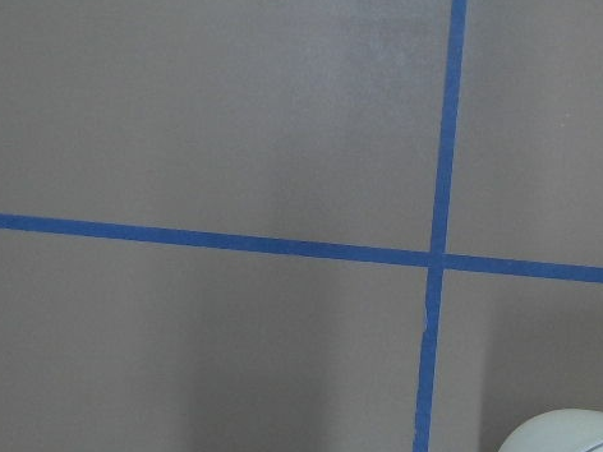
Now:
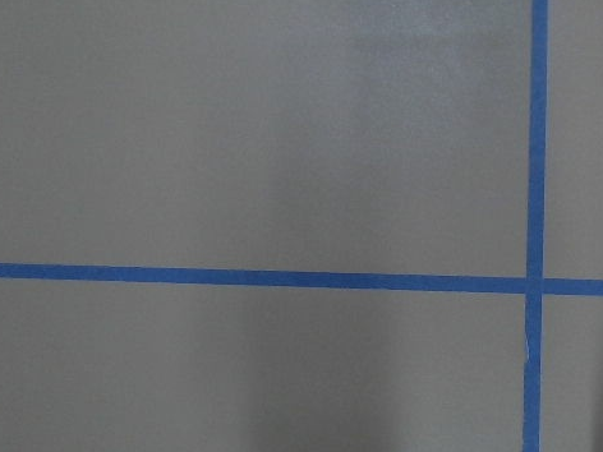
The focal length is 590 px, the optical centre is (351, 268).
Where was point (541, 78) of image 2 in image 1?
[456, 66]
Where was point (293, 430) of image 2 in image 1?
[196, 387]
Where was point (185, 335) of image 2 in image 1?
[96, 288]
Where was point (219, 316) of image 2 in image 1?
[131, 271]
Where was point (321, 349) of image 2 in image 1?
[229, 309]
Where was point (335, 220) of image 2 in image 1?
[252, 185]
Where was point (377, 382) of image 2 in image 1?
[281, 344]
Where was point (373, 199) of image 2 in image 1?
[291, 168]
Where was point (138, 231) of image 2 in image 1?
[57, 183]
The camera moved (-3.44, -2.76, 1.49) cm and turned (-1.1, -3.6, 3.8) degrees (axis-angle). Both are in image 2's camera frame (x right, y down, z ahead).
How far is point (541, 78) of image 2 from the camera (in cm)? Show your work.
Same point in image 1: (456, 66)
Lens distortion: small
Without the rotation = (456, 66) rotated by (1.1, 3.6, -3.8) degrees = (481, 43)
Disparity in x = 481 - 541 = -60 px
Pixels from centre = 481 - 351 = 130 px
Depth = (focal length * move right - pixels from centre * move ahead) / disparity = (590 * (-3.44) - 130 * 1.49) / (-60) = (-2029.6 - 193.7) / (-60) = -2223.3 / (-60) = 37.1 cm
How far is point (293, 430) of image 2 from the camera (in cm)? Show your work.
Same point in image 1: (196, 387)
Lens distortion: small
Without the rotation = (196, 387) rotated by (1.1, 3.6, -3.8) degrees = (243, 382)
Disparity in x = 243 - 293 = -50 px
Pixels from centre = 243 - 351 = -108 px
Depth = (focal length * move right - pixels from centre * move ahead) / disparity = (590 * (-3.44) - (-108) * 1.49) / (-50) = (-2029.6 - (-160.92)) / (-50) = -1868.68 / (-50) = 37.4 cm
